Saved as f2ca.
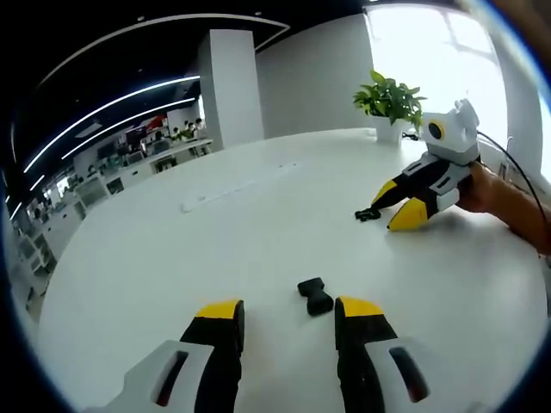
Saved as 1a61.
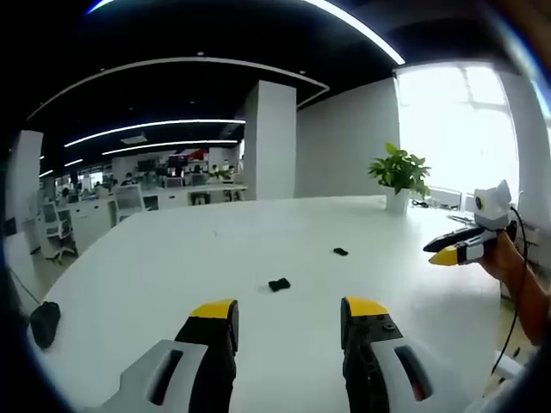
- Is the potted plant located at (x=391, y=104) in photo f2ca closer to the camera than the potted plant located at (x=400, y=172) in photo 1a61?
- Yep
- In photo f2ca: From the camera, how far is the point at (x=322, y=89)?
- 203.6 cm
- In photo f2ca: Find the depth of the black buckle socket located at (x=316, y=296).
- 12.5 cm
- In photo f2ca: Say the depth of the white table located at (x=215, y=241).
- 20.6 cm
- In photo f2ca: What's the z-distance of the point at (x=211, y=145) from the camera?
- 265.1 cm
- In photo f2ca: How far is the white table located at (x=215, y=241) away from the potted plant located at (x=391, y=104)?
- 84.3 cm
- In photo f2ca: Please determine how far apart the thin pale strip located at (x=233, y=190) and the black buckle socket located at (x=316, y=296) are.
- 26.8 cm
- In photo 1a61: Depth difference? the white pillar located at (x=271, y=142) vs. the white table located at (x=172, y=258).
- 240.4 cm
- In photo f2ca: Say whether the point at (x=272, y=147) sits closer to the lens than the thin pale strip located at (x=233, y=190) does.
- Nope
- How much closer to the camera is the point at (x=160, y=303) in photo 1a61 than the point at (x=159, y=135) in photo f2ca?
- 326.5 cm
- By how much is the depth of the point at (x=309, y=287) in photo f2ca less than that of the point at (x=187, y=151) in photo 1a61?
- 471.2 cm
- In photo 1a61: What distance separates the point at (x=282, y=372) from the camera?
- 11.9 cm
